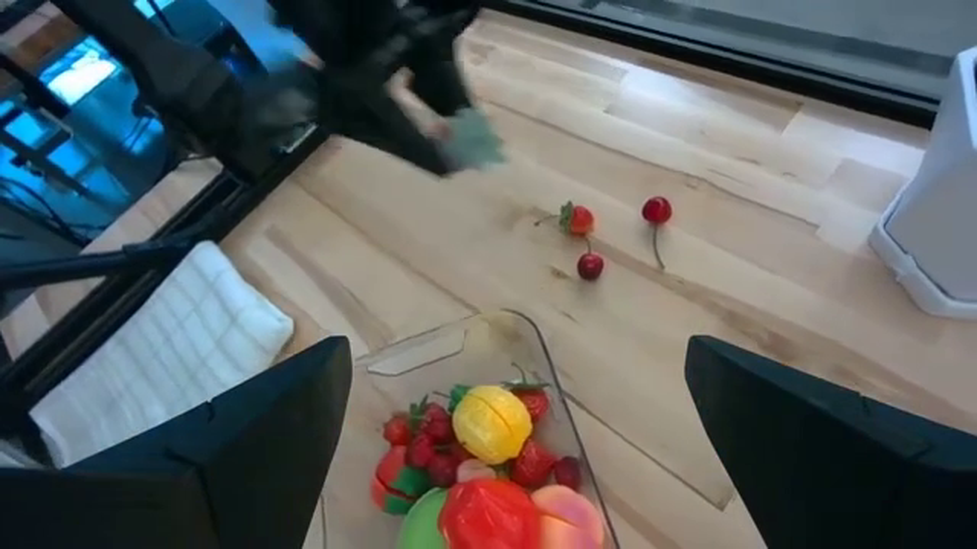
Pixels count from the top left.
* **measured fingertip distance to the round red toy fruit at (591, 261) (cm):** 31.9
* **distance, fingertips to the small strawberry at (399, 436) (cm):** 29.8
